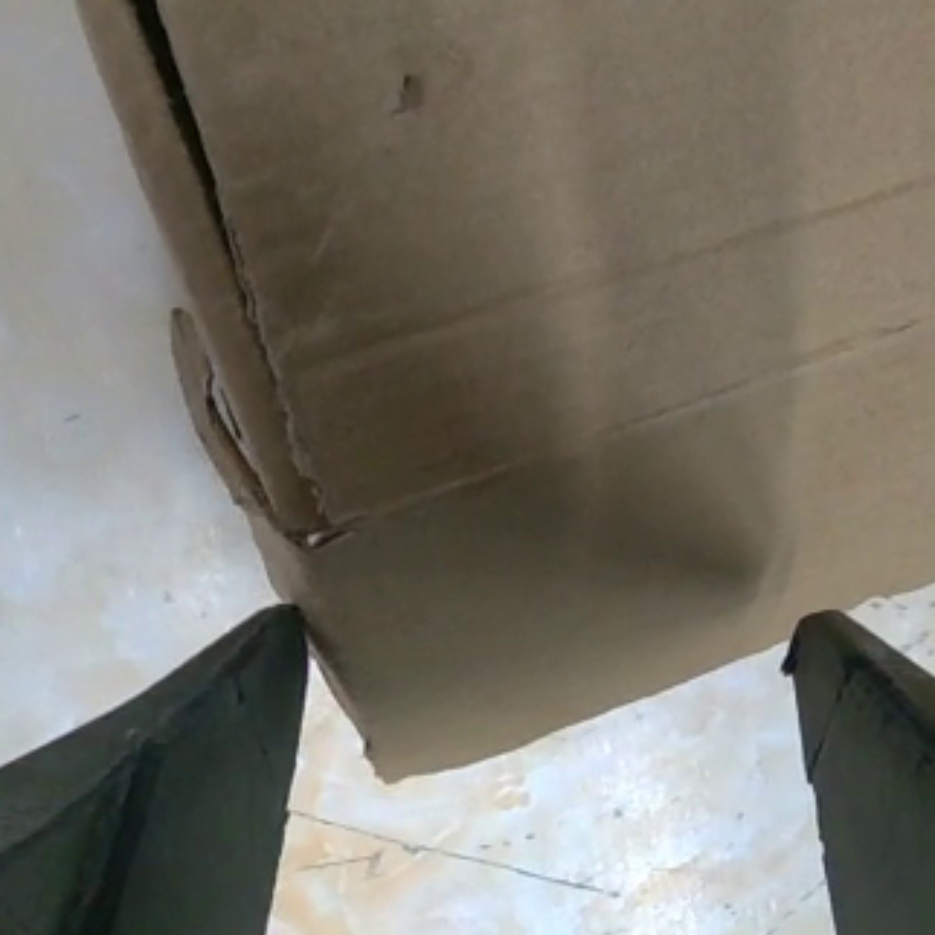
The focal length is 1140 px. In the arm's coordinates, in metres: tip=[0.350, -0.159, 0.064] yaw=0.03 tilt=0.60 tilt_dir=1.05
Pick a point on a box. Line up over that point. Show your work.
Box: at (727, 216)
Going straight down, the gripper lands at: (564, 641)
Offset right in the picture ≈ 0.013 m
Offset up in the picture ≈ 0.056 m
Picture right, in the arm's axes = (cos(yaw), sin(yaw)) = (cos(0.03), sin(0.03)) = (1.000, 0.030)
Picture up, in the arm's axes = (-sin(yaw), cos(yaw)) = (-0.030, 1.000)
Move = offset right × picture right + offset up × picture up = 0.013 × (1.000, 0.030) + 0.056 × (-0.030, 1.000) = (0.011, 0.056) m
New position = tip + move = (0.350, -0.159) + (0.011, 0.056) = (0.361, -0.103) m
Length of the move = √(0.011² + 0.056²) = 0.057 m
Lined up already (within 0.02 m)? 0.057 ≥ 0.02, so no
